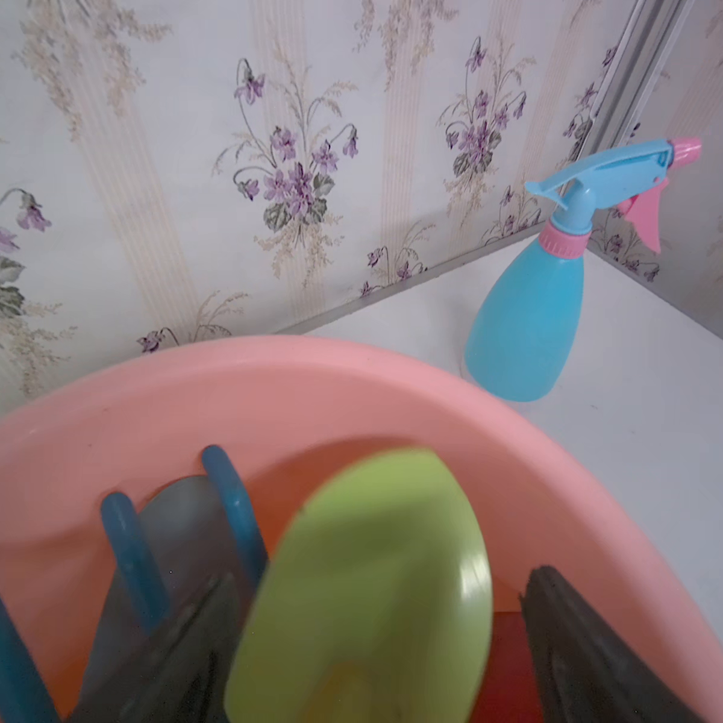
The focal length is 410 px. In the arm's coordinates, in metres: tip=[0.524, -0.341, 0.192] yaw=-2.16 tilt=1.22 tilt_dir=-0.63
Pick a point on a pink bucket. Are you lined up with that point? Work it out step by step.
Pink bucket: at (300, 402)
Where the gripper would land if lowered straight down: (354, 687)
Gap right in the image ≈ -0.028 m
Gap up in the image ≈ 0.057 m
Image right, in the arm's axes = (cos(yaw), sin(yaw)) = (cos(-2.16), sin(-2.16)) = (-0.556, -0.831)
Image up, in the arm's axes = (-sin(yaw), cos(yaw)) = (0.831, -0.556)
Move = gap right * image right + gap up * image up = -0.028 * (-0.556, -0.831) + 0.057 * (0.831, -0.556) = (0.063, -0.008) m
New position = tip + move = (0.524, -0.341) + (0.063, -0.008) = (0.587, -0.349) m
Length of the move = sqrt(0.063^2 + (-0.008)^2) = 0.064 m
Lined up (within 0.02 m)? 0.064 >= 0.02, so no
